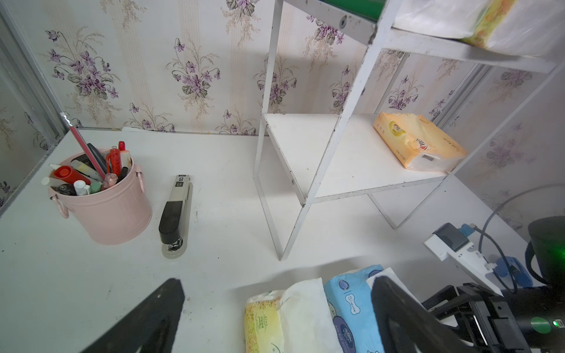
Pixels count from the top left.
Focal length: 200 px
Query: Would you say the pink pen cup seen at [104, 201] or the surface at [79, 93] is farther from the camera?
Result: the surface at [79, 93]
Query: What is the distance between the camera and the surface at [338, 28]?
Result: 6.2 inches
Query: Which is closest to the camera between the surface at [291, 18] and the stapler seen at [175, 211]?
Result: the stapler seen at [175, 211]
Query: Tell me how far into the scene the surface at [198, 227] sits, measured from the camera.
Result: 14.6 inches
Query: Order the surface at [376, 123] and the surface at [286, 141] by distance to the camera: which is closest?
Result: the surface at [286, 141]
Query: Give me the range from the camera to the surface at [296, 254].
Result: 14.6 inches
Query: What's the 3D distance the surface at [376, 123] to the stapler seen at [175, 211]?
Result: 16.2 inches
